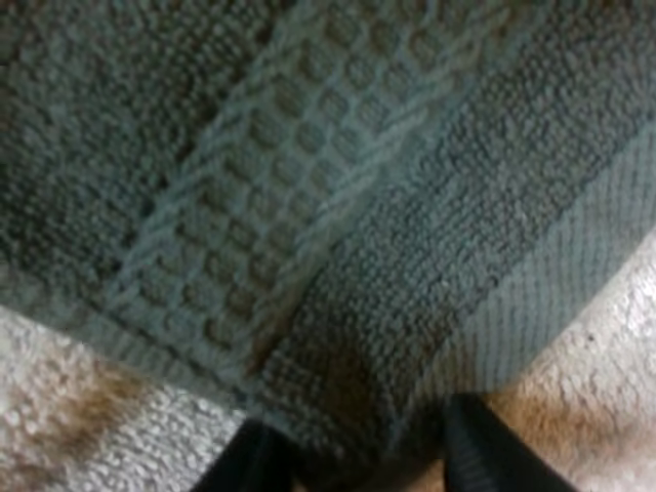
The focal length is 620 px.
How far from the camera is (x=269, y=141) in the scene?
124 millimetres

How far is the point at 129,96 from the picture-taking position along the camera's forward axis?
0.380ft
